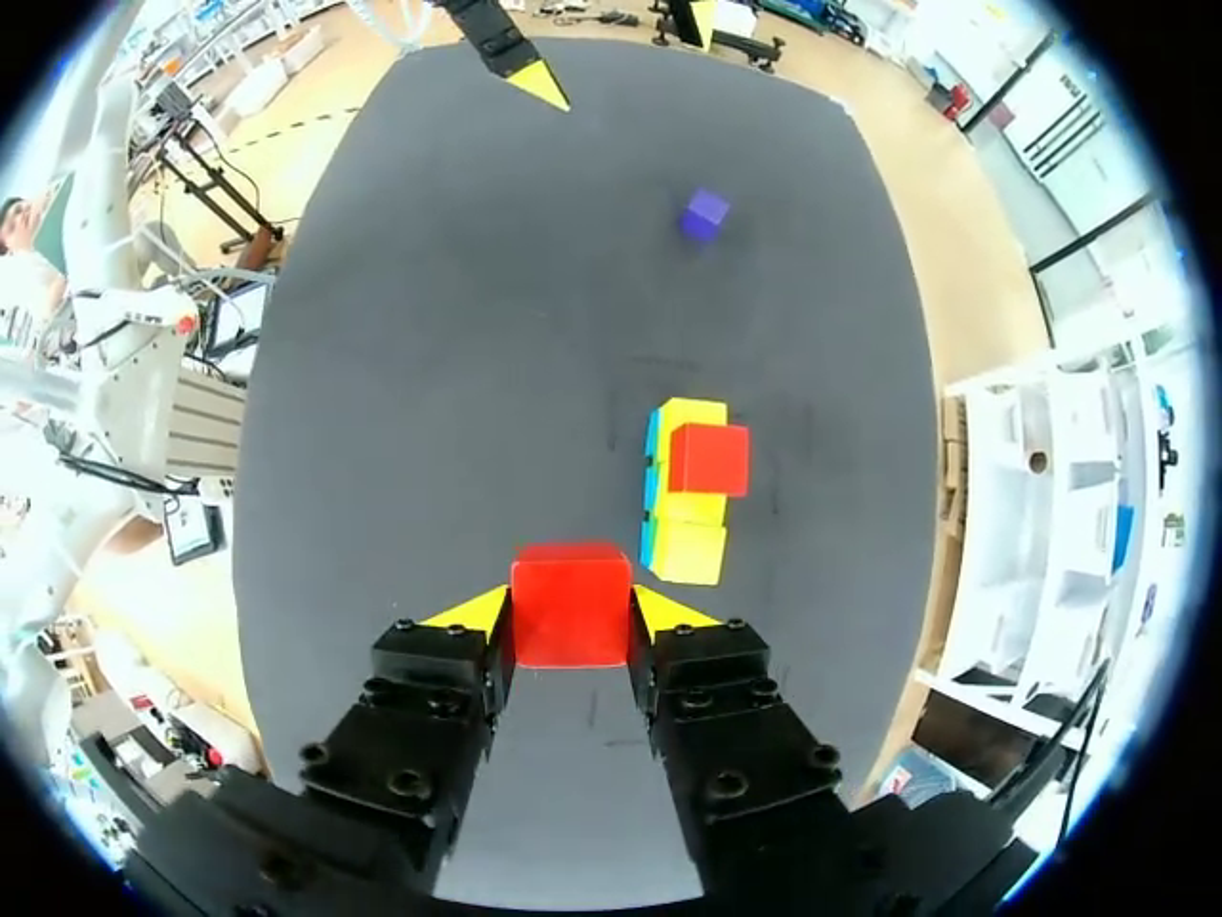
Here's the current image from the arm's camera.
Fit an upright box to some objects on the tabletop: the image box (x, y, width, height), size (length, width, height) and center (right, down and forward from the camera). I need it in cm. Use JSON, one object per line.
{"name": "purple cube", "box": [680, 189, 49, 54], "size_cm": [3.7, 3.2, 3.0], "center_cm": [8.2, -20.0, 29.2]}

